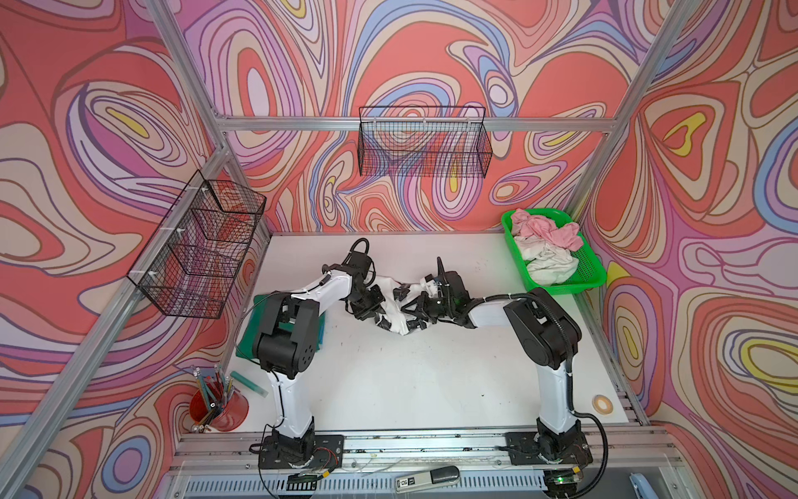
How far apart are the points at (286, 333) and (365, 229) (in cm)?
78.7
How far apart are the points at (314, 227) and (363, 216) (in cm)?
21.4
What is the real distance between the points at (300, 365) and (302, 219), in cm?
81.6
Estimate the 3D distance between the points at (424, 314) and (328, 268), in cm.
32.3
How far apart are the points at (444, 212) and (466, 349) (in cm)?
55.5
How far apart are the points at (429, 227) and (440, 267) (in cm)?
44.0
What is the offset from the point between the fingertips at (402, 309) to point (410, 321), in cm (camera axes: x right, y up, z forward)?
2.2, -2.7, -5.2
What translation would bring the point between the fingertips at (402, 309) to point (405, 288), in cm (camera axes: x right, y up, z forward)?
0.7, 6.4, 4.8
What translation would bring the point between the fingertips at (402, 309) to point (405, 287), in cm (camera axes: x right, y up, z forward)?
1.0, 6.6, 5.2
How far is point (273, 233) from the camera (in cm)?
127.3
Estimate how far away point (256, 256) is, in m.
1.206
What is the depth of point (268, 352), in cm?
52.1
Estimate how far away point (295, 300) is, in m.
0.558
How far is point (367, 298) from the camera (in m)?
0.850
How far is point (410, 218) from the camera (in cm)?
124.3
